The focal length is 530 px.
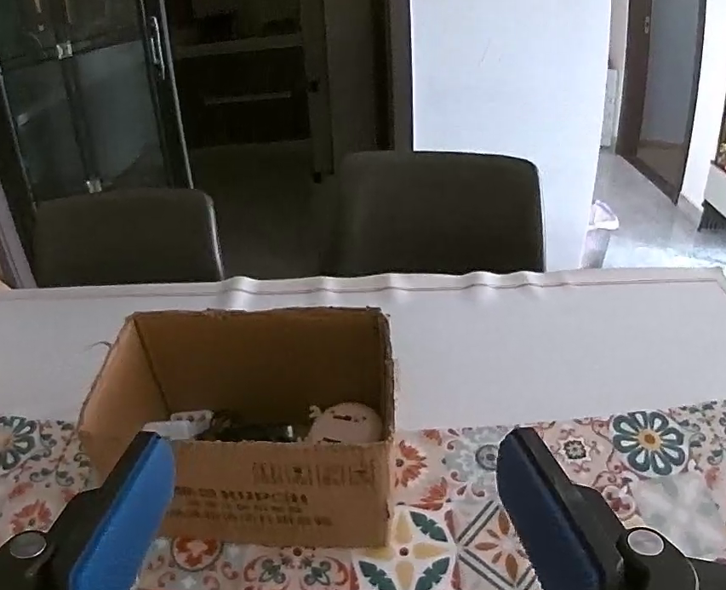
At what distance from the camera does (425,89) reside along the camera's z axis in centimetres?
139.8

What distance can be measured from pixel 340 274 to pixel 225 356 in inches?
19.41

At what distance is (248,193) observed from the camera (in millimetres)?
2803

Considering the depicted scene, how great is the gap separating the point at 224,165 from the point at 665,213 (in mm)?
2708

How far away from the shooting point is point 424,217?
906mm

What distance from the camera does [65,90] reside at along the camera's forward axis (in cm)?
145.8

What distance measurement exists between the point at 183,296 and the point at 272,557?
445 millimetres

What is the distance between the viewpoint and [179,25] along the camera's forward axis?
303.6 centimetres

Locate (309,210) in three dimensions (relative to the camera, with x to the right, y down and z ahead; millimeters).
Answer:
(-266, -422, 2596)

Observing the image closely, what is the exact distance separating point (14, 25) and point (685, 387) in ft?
6.568

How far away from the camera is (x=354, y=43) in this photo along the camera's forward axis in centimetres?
152.0

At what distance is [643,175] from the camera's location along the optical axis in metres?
3.087

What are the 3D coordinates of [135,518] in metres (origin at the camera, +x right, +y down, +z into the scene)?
(-0.046, 0.046, 0.093)

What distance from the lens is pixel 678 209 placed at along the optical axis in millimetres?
2655

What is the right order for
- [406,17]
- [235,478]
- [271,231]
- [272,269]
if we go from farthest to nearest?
[271,231], [272,269], [406,17], [235,478]

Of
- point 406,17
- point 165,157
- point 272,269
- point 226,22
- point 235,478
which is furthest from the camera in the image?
point 226,22

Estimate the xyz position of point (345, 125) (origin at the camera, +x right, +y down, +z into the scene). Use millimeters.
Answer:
(-52, -561, 1678)

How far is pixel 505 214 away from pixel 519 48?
73.6 cm

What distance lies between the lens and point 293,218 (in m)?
2.543

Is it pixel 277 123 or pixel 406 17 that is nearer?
pixel 406 17

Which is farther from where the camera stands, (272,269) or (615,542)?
(272,269)

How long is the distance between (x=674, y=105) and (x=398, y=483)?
376.4 cm

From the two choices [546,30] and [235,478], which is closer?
[235,478]
